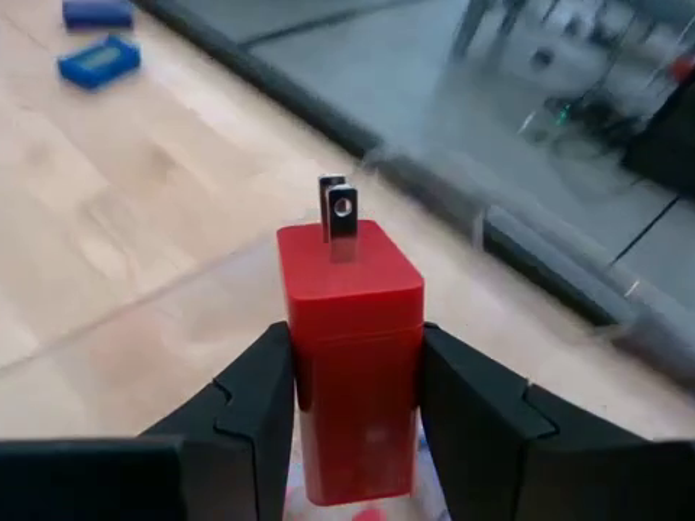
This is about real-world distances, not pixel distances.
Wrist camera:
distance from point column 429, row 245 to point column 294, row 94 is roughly 17.8 cm
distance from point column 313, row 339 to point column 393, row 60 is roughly 245.2 cm
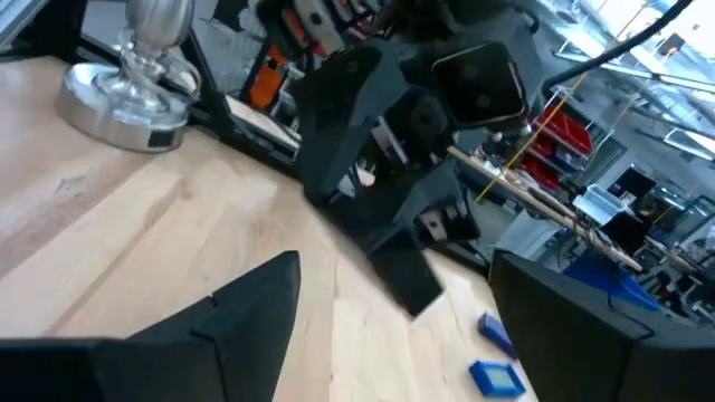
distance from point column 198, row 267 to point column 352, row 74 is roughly 22.6 cm
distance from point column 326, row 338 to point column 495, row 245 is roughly 334.7 cm
